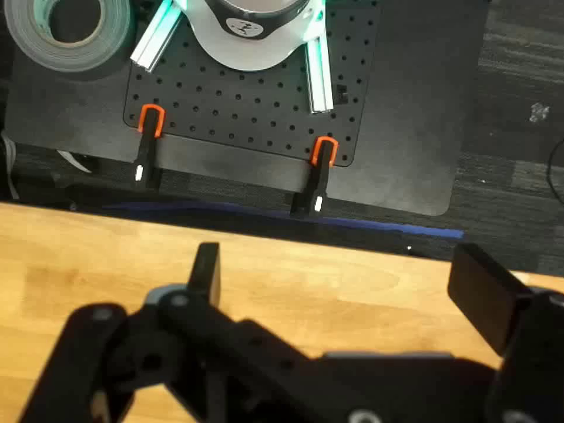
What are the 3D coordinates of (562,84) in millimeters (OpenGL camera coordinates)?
(886, 403, -1431)

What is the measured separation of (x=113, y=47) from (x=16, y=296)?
1.113 ft

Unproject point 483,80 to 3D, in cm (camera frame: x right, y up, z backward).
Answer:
(62.7, 41.0, -139.2)

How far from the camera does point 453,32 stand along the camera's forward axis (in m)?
0.591

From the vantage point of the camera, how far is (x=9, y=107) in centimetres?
52.5

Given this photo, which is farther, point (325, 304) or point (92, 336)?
point (325, 304)

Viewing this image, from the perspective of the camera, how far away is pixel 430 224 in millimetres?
1407

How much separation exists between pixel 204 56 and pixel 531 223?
1295 mm

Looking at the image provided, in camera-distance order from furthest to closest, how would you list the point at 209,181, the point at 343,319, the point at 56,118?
the point at 209,181, the point at 343,319, the point at 56,118

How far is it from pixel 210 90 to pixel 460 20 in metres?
0.346

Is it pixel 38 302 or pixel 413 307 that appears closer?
pixel 38 302

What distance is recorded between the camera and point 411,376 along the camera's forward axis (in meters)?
0.092

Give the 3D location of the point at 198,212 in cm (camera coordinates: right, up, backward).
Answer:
(-25.9, -0.5, -131.8)

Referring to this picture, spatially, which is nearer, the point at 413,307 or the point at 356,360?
the point at 356,360

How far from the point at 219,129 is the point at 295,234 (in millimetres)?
835

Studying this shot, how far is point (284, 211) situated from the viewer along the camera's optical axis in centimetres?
135.5

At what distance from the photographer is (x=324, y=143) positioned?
0.562 meters

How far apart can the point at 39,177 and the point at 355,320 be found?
107.8 cm

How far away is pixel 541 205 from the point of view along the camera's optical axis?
144.7 cm

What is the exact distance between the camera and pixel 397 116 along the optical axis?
58.8 centimetres

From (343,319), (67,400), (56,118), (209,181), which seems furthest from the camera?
(209,181)

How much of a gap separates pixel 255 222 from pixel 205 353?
125.2cm

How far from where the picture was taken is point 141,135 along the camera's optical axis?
54.9 cm
